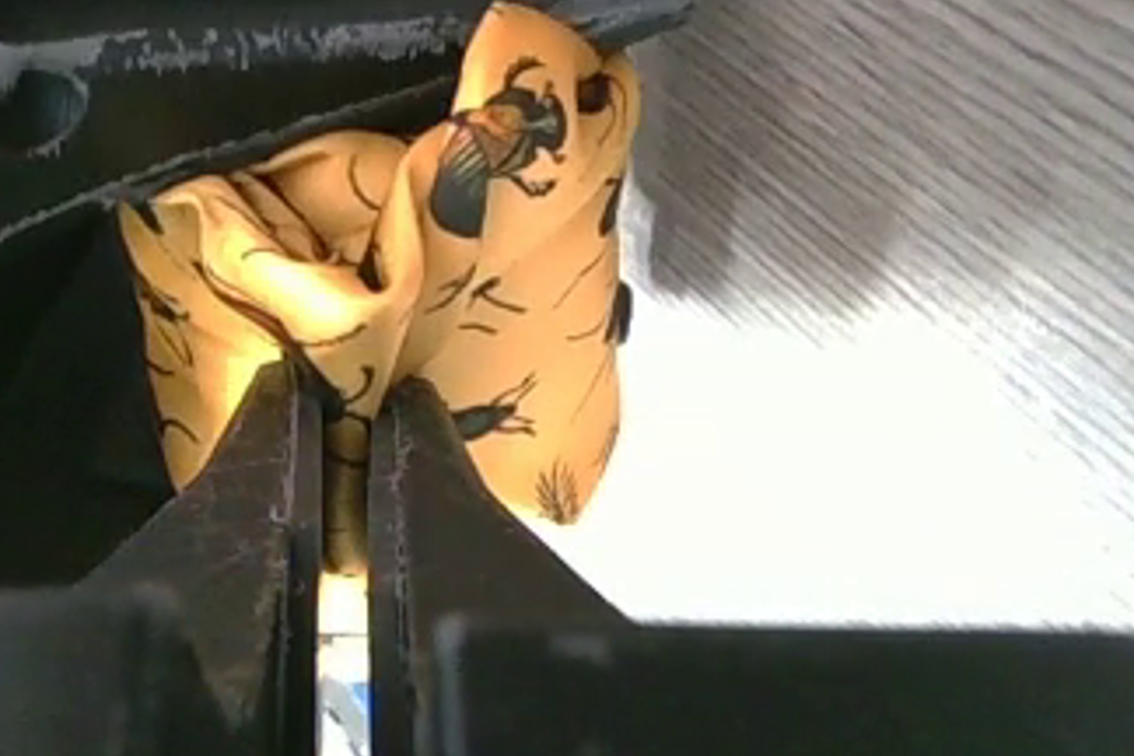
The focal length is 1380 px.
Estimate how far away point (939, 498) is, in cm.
16.1
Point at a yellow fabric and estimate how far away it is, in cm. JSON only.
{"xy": [446, 257], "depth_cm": 13.3}
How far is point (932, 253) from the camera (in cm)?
14.8
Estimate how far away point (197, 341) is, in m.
0.144
